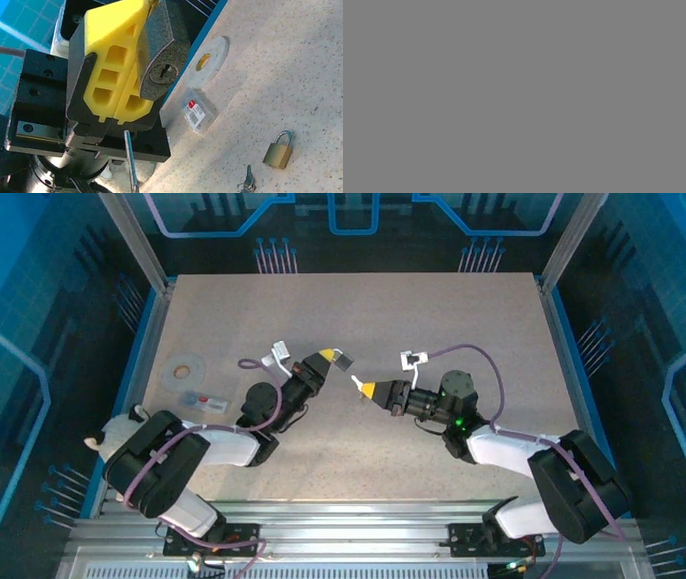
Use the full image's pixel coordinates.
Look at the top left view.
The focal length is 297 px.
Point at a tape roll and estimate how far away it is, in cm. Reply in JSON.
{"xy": [213, 58], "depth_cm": 56.2}
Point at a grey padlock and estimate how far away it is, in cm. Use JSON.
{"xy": [165, 47], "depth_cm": 10.6}
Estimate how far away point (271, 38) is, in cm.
44.6
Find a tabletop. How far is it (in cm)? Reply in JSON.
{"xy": [319, 35], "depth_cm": 35.8}
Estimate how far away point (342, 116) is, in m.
0.277
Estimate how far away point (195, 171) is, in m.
0.437
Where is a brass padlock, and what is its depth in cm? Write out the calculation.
Location: (279, 150)
Edge pixels: (270, 144), (291, 153)
Apparent size = √((291 - 270)² + (153 - 144)²) = 23 px
Real size ≈ 2.2 cm
Depth = focal length × real size / apparent size = 297 × 2.2 / 23 = 28.4 cm
